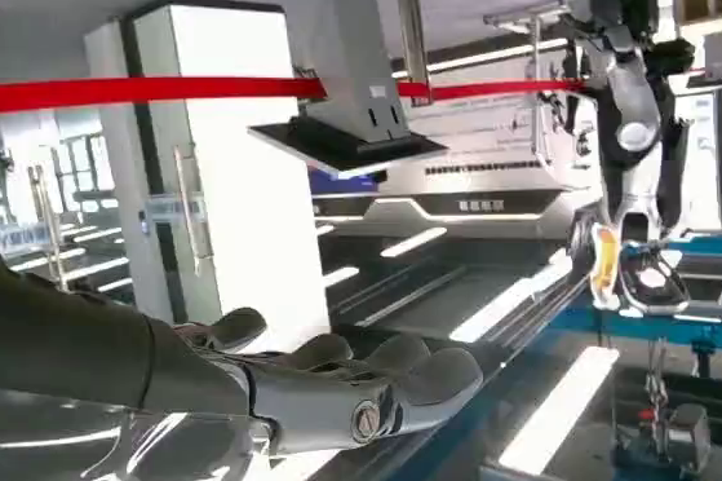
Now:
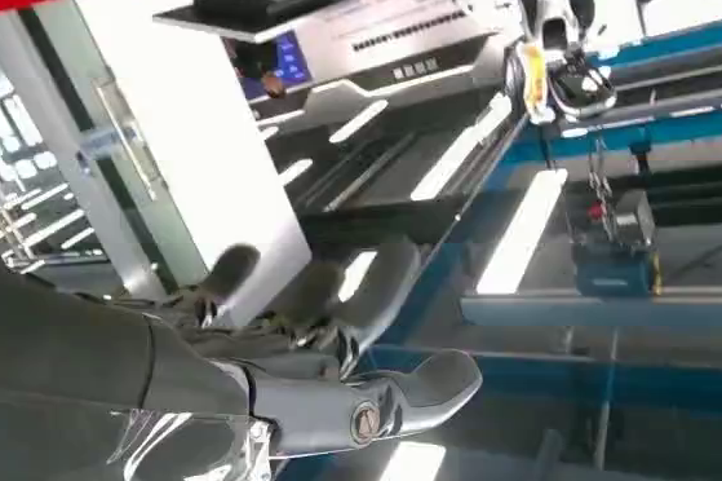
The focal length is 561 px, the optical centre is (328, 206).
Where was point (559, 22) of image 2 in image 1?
[642, 218]
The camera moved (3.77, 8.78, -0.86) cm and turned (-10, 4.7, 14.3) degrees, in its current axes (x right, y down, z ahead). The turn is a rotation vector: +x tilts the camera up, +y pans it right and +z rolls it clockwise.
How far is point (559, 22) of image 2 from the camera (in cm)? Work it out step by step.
Match in image 1: (642, 218)
Lens distortion: small
With the camera's turn undone = (642, 218) rotated by (10, -4.7, -14.3) degrees = (572, 50)
Shift in y = 50 − 22 = 28 px
Pixels from centre = 50 − 206 = -156 px
Depth = (focal length × move down − pixels from centre × move ahead) ÷ shift = (561 × 8.78 − (-156) × (-0.86)) ÷ 28 = (4925.58 − 134.16) ÷ 28 = 4791.42 ÷ 28 = 171.1 cm
